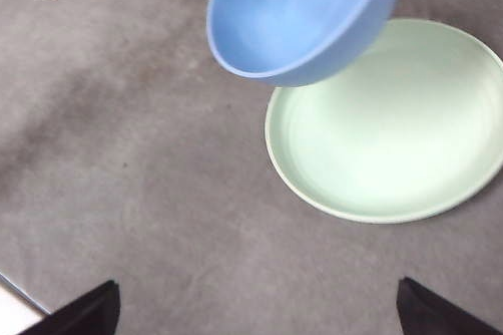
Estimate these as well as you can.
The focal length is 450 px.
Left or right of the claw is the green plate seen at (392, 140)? right
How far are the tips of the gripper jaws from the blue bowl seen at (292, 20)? 0.274 metres
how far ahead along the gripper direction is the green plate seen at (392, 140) 0.267 metres
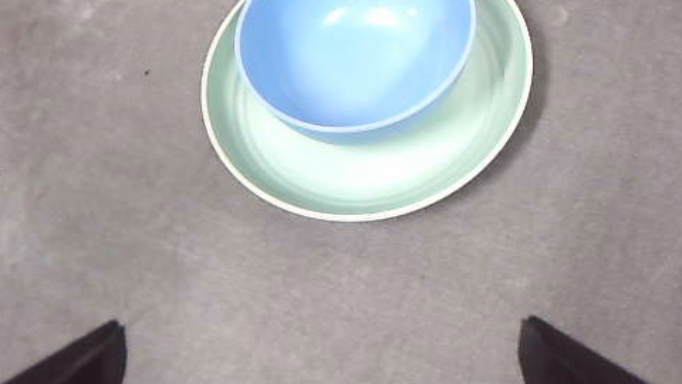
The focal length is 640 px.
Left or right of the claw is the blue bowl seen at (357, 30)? right
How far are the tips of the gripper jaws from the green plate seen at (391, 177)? 0.261 metres
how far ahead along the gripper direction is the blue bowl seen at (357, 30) 0.333 metres
